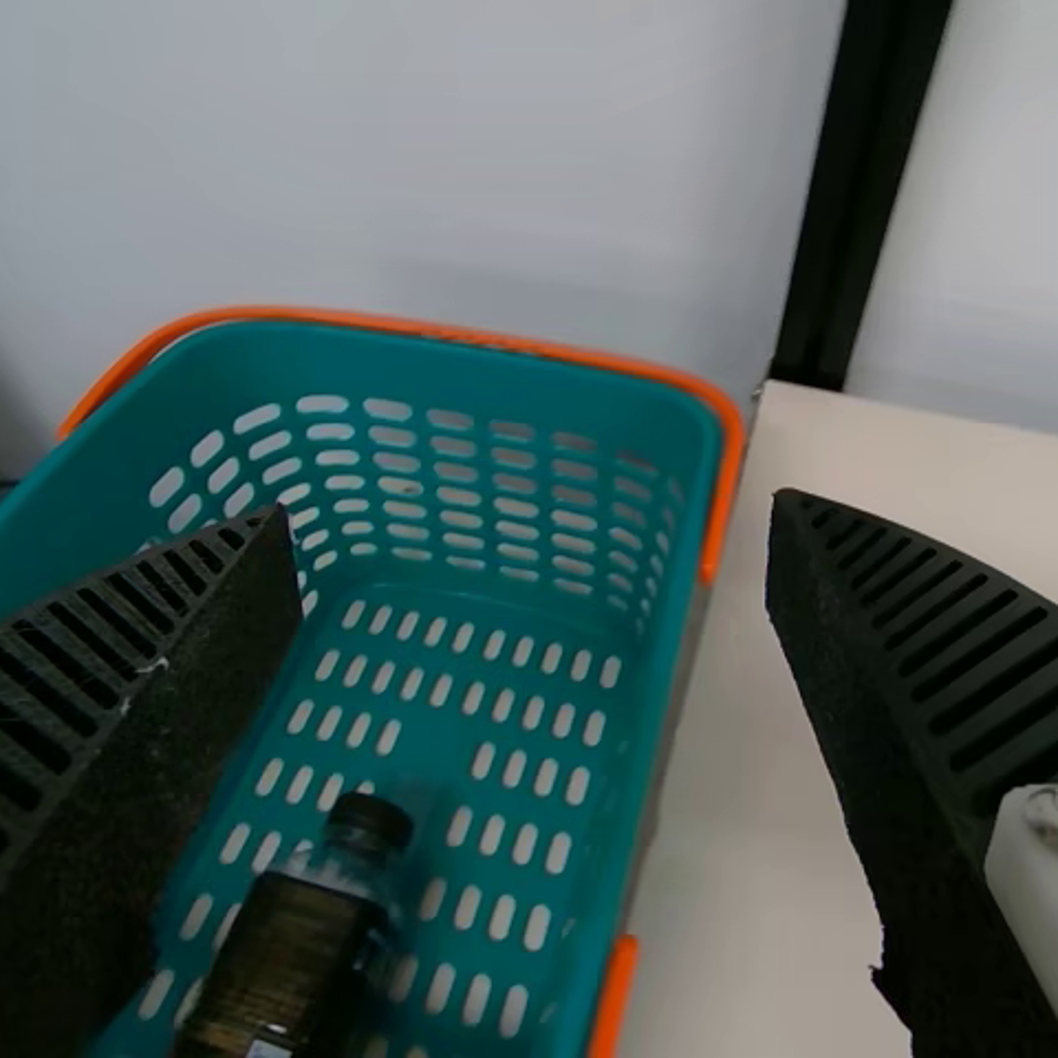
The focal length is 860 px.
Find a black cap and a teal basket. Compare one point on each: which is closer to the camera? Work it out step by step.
Black cap: pixel (369, 814), depth ≈ 40.5 cm
Teal basket: pixel (501, 508), depth ≈ 49.1 cm
Comparison: 40.5 < 49.1
Answer: black cap
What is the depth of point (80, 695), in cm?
8.7
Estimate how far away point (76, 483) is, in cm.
34.7
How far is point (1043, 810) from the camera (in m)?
0.068
